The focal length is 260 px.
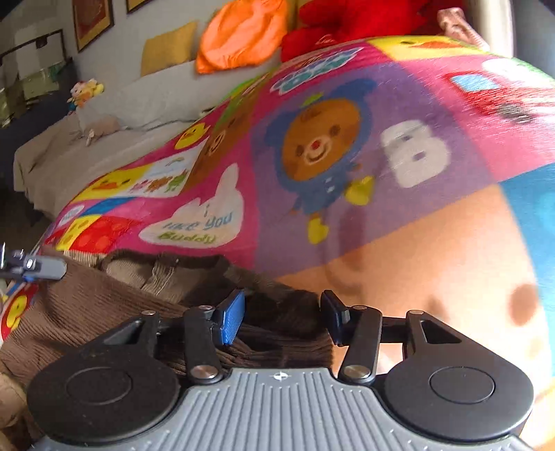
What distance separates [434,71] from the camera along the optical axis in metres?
0.165

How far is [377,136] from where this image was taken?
15.3 centimetres

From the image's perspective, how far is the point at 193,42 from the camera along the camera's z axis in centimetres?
95.0

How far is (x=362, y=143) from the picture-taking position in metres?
0.160

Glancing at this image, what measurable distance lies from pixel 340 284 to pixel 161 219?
297 mm

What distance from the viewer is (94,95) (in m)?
1.369

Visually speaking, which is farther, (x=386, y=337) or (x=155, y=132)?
(x=155, y=132)

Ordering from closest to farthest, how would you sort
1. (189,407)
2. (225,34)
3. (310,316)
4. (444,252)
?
(189,407)
(444,252)
(310,316)
(225,34)

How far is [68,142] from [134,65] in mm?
778

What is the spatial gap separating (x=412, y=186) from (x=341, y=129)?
8.2 cm

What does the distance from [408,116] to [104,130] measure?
150.5 centimetres

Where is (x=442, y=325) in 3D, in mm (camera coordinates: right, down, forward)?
(56, 31, 73)

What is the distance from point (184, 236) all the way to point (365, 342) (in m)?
0.262

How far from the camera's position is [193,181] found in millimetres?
412

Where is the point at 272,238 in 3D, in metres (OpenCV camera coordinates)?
(-0.007, 0.002, 0.208)

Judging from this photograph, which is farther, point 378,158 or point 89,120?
point 89,120

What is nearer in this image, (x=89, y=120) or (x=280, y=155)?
(x=280, y=155)

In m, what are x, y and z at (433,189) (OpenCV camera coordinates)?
(0.078, -0.024, 0.113)

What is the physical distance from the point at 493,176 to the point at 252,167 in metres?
0.229

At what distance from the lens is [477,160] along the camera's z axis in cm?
10.1

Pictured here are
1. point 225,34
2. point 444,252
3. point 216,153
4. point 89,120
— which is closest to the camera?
point 444,252

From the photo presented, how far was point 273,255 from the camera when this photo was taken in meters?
0.199

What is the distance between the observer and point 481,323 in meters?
0.076
